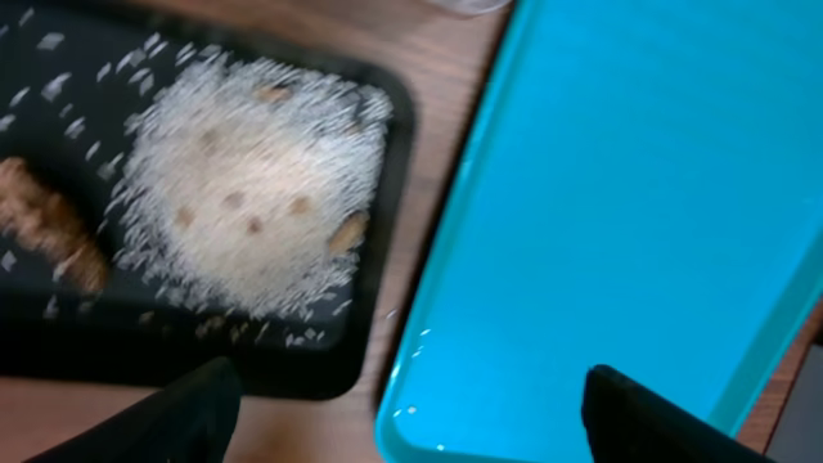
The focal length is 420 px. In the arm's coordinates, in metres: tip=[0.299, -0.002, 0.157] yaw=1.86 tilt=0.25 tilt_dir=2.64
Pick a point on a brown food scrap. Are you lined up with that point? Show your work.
Brown food scrap: pixel (347, 237)
Spot straight below the gripper: (363, 214)
Error right in the image ≈ -0.009 m
Error up in the image ≈ -0.014 m
Image right, in the arm's axes = (cos(yaw), sin(yaw)) = (cos(1.86), sin(1.86)) = (-0.285, 0.958)
Image up, in the arm's axes = (-sin(yaw), cos(yaw)) = (-0.958, -0.285)
Move = error right * image right + error up * image up = -0.009 * (-0.285, 0.958) + (-0.014) * (-0.958, -0.285) = (0.016, -0.005) m
New position = tip + move = (0.299, -0.002) + (0.016, -0.005) = (0.315, -0.007) m
Length of the move = sqrt(0.016^2 + (-0.005)^2) = 0.017 m
Lined up (within 0.02 m)? 0.017 < 0.02, so yes
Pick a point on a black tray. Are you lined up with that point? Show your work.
Black tray: pixel (95, 345)
Spot straight below the gripper: (363, 214)
Error right in the image ≈ -0.155 m
Error up in the image ≈ -0.072 m
Image right, in the arm's axes = (cos(yaw), sin(yaw)) = (cos(1.86), sin(1.86)) = (-0.285, 0.958)
Image up, in the arm's axes = (-sin(yaw), cos(yaw)) = (-0.958, -0.285)
Move = error right * image right + error up * image up = -0.155 * (-0.285, 0.958) + (-0.072) * (-0.958, -0.285) = (0.113, -0.128) m
New position = tip + move = (0.299, -0.002) + (0.113, -0.128) = (0.412, -0.130) m
Length of the move = sqrt(0.113^2 + (-0.128)^2) = 0.171 m
Lined up (within 0.02 m)? 0.171 >= 0.02, so no
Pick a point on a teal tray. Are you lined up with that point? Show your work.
Teal tray: pixel (626, 256)
Spot straight below the gripper: (363, 214)
Error right in the image ≈ 0.182 m
Error up in the image ≈ -0.036 m
Image right, in the arm's axes = (cos(yaw), sin(yaw)) = (cos(1.86), sin(1.86)) = (-0.285, 0.958)
Image up, in the arm's axes = (-sin(yaw), cos(yaw)) = (-0.958, -0.285)
Move = error right * image right + error up * image up = 0.182 * (-0.285, 0.958) + (-0.036) * (-0.958, -0.285) = (-0.017, 0.185) m
New position = tip + move = (0.299, -0.002) + (-0.017, 0.185) = (0.282, 0.183) m
Length of the move = sqrt((-0.017)^2 + 0.185^2) = 0.186 m
Lined up (within 0.02 m)? 0.186 >= 0.02, so no
